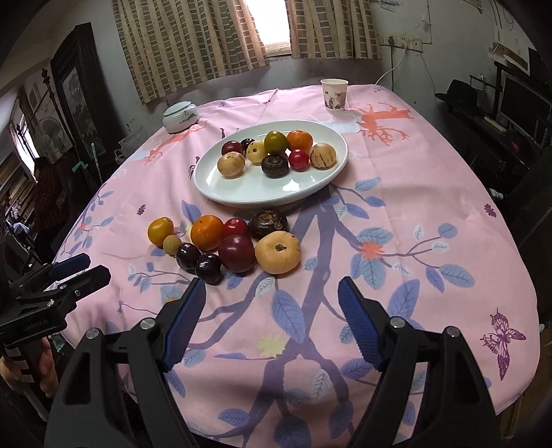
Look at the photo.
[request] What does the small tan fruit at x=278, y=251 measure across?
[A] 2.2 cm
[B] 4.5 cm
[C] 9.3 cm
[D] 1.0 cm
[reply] [B] 4.5 cm
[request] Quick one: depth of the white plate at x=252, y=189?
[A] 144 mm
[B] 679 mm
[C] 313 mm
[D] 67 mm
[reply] [C] 313 mm
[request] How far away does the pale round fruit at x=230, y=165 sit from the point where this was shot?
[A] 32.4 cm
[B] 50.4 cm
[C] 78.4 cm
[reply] [A] 32.4 cm
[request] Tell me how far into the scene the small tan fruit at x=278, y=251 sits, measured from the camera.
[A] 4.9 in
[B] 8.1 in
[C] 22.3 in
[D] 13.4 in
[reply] [B] 8.1 in
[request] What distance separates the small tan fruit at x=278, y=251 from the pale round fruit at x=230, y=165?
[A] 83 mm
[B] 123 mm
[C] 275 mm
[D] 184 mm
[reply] [D] 184 mm
